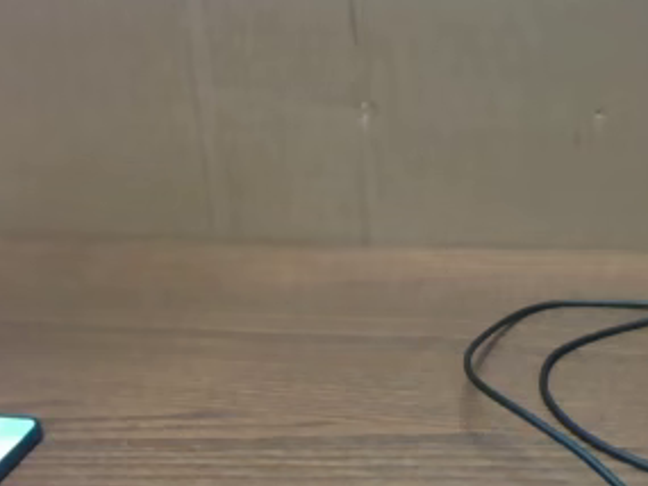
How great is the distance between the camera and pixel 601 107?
554 mm

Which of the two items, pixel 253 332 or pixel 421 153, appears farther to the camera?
pixel 421 153

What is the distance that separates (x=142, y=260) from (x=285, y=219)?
0.430ft

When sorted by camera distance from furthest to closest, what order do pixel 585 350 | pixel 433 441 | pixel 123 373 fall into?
1. pixel 123 373
2. pixel 585 350
3. pixel 433 441

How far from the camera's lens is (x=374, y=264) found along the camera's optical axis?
61.3cm

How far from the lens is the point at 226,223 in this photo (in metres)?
0.692

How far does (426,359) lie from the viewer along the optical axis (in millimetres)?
468

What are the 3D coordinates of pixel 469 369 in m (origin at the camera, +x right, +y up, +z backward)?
(0.089, -0.077, -0.440)

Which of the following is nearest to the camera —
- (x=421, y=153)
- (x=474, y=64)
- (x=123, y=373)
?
(x=123, y=373)

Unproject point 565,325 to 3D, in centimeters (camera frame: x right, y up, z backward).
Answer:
(16.5, -5.6, -48.6)

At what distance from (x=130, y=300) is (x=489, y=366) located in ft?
0.965

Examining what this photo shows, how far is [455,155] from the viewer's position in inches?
23.75

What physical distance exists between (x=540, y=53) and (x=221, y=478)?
38.4 centimetres

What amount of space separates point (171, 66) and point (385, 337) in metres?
0.312

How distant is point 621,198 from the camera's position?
0.574 meters

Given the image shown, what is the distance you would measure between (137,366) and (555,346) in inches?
10.87

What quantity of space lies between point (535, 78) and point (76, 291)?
40.7 cm

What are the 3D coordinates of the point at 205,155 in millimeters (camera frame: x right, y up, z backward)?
(-102, 77, -673)

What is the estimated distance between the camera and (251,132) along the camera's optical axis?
2.142 ft

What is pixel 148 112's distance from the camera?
26.60 inches

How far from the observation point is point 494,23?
0.558m

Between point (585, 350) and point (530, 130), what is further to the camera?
point (530, 130)

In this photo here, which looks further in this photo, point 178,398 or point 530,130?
point 530,130
